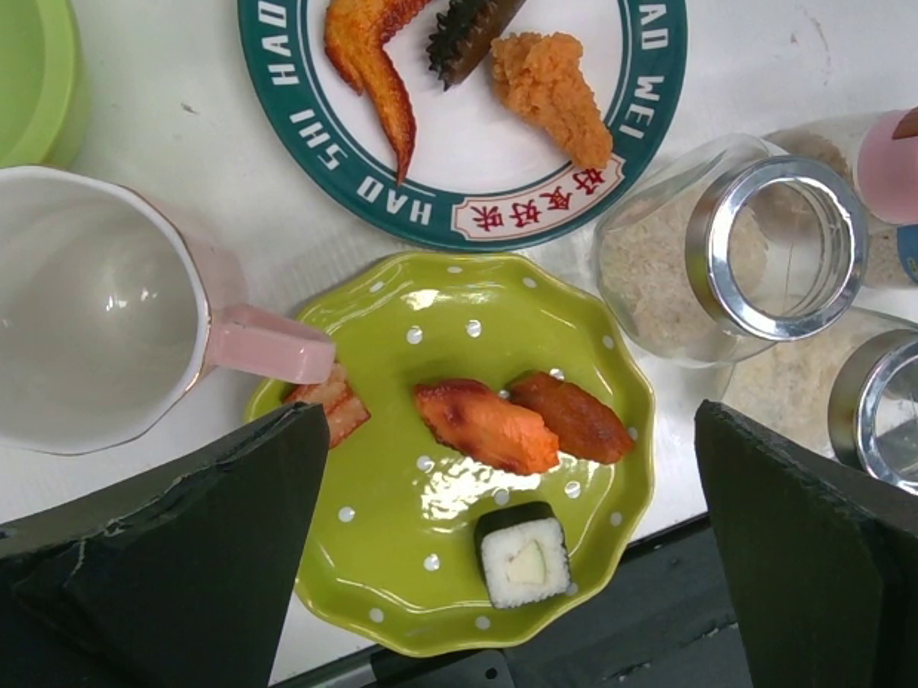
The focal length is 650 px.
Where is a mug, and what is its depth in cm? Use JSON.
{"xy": [63, 301], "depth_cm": 25.2}
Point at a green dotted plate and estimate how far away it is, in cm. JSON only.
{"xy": [442, 316], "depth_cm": 30.8}
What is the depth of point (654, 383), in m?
0.344
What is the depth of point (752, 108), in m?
0.339
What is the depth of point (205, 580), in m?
0.093
